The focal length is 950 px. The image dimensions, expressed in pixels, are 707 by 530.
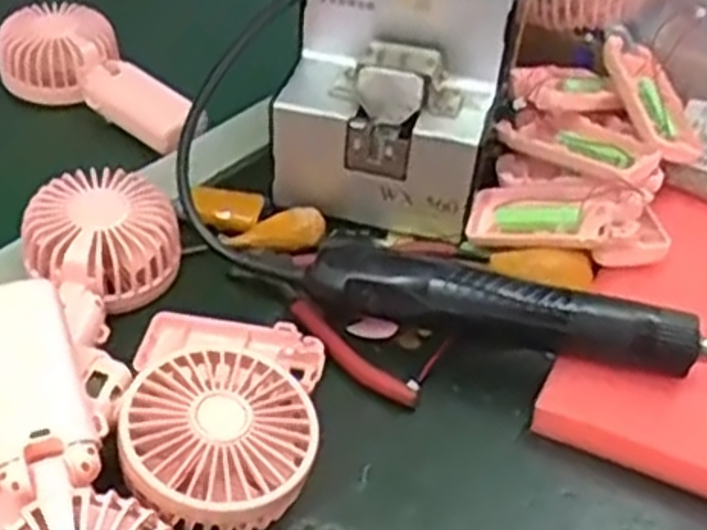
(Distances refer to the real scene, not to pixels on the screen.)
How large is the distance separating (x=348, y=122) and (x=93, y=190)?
0.149m

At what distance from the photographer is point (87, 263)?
1.660 feet

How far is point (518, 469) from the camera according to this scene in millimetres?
473

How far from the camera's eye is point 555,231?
55.0cm

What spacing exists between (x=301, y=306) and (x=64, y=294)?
130 millimetres

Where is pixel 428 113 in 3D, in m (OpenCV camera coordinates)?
(0.042, -0.086, 0.550)

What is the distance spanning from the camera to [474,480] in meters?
0.470

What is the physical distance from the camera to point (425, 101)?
21.55 inches

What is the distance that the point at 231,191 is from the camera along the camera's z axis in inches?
23.45

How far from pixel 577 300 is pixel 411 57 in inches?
6.66

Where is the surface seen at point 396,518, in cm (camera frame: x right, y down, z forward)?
(2.0, 12.0, 44.4)

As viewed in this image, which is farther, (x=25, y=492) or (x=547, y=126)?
(x=547, y=126)

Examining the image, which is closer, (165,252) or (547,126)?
(165,252)

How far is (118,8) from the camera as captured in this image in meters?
0.983

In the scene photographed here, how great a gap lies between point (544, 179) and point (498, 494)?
20.2 centimetres

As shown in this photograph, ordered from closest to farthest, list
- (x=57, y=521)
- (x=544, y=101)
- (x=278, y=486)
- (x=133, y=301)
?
1. (x=57, y=521)
2. (x=278, y=486)
3. (x=133, y=301)
4. (x=544, y=101)

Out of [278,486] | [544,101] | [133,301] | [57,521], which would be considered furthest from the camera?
[544,101]

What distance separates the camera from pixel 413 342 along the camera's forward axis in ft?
1.732

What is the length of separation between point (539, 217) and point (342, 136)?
0.122 meters

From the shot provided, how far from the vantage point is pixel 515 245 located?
1.804 feet

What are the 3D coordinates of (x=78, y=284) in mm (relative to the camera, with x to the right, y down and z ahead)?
(-147, 10, 499)

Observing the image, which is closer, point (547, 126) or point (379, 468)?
point (379, 468)

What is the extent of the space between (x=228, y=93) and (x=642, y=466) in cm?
35.7
